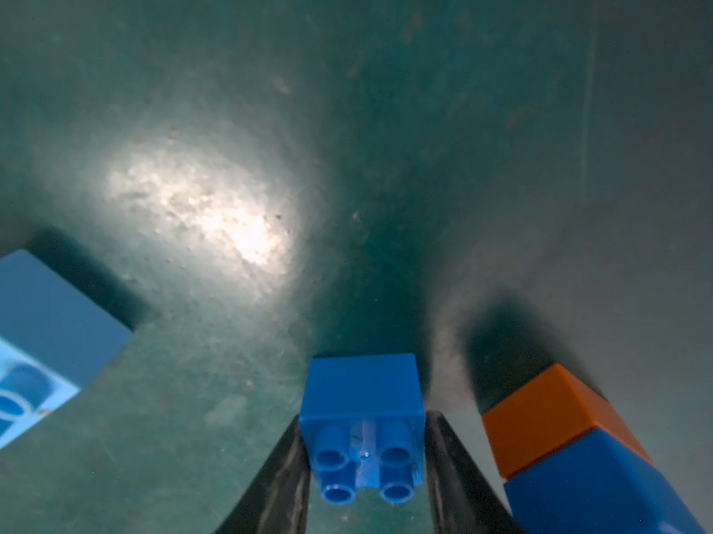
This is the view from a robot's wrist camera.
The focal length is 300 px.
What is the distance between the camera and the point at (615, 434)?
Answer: 0.078 metres
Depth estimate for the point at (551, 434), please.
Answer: 0.084 metres
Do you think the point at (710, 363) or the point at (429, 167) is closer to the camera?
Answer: The point at (429, 167)
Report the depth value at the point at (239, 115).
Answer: 0.063 metres
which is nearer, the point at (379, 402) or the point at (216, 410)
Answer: The point at (379, 402)
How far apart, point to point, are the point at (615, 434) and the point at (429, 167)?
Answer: 0.082 metres
